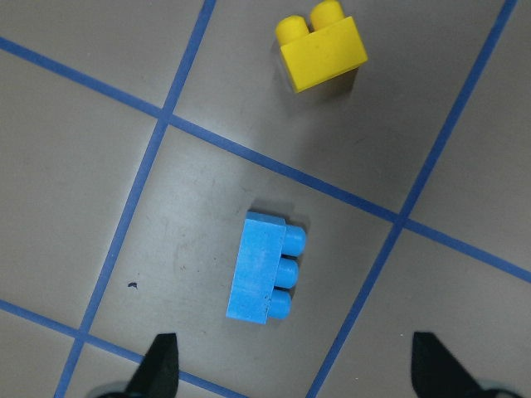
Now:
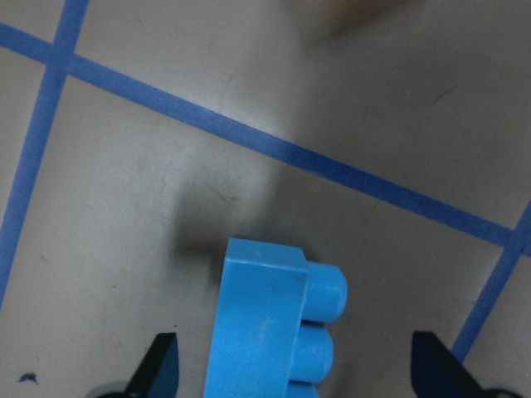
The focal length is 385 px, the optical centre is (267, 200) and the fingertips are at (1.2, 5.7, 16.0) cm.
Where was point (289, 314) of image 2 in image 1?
[275, 248]
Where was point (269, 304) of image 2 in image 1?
[266, 243]
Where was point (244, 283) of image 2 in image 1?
[253, 232]
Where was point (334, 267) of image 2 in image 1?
[300, 227]
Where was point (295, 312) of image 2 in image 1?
[278, 247]
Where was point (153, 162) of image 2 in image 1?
[209, 169]
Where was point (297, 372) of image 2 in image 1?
[279, 282]
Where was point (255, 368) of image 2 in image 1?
[257, 276]
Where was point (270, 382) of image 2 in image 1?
[264, 284]
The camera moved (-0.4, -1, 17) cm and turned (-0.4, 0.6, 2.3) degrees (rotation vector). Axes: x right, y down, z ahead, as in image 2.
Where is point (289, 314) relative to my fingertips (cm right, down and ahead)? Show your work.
Match in image 1: (275, 248)
Lens distortion: small
Without the rotation = (275, 248) rotated by (0.4, -0.6, -2.3) degrees = (273, 245)
Disparity in y = 245 - 314 = -69 px
Pixels from centre = 245 - 200 = 45 px
Depth = (focal length * move down - pixels from centre * move ahead) / disparity = (385 * (-1) - 45 * 17) / (-69) = (-385 - 765) / (-69) = -1150 / (-69) = 16.7 cm
Right of the camera = (x - centre x) * depth / focal length = (289 - 267) * 16.7 / 385 = 1.0 cm
Down from the camera = (y - centre y) * depth / focal length = (314 - 200) * 16.7 / 385 = 4.9 cm
From the fingertips = (right, down, depth) - fingertips = (1.0, 4.9, 16.7) - (1.2, 5.7, 16.0) = (-0.2, -0.8, 0.7) cm
Between the fingers? maybe
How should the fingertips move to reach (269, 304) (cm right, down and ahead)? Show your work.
Match in image 1: (266, 243)
Lens distortion: small
Without the rotation = (266, 243) rotated by (0.4, -0.6, -2.3) degrees = (264, 240)
Disparity in y = 240 - 304 = -64 px
Pixels from centre = 240 - 200 = 40 px
Depth = (focal length * move down - pixels from centre * move ahead) / disparity = (385 * (-1) - 40 * 17) / (-64) = (-385 - 680) / (-64) = -1065 / (-64) = 16.6 cm
Right of the camera = (x - centre x) * depth / focal length = (269 - 267) * 16.6 / 385 = 0.1 cm
Down from the camera = (y - centre y) * depth / focal length = (304 - 200) * 16.6 / 385 = 4.5 cm
From the fingertips = (right, down, depth) - fingertips = (0.1, 4.5, 16.6) - (1.2, 5.7, 16.0) = (-1.1, -1.2, 0.6) cm
Between the fingers? maybe
